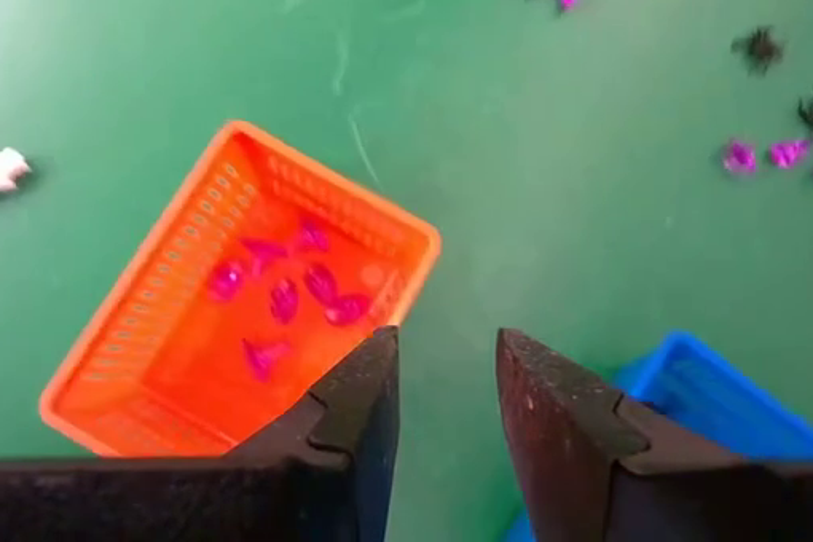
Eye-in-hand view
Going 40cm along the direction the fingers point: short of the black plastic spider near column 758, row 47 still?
nope

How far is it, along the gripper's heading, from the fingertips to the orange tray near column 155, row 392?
about 12.7cm

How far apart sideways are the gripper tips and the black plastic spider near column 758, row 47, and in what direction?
21.1cm right

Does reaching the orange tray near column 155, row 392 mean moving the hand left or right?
left

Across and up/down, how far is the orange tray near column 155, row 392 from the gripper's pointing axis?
13.7cm left, then 9.9cm down

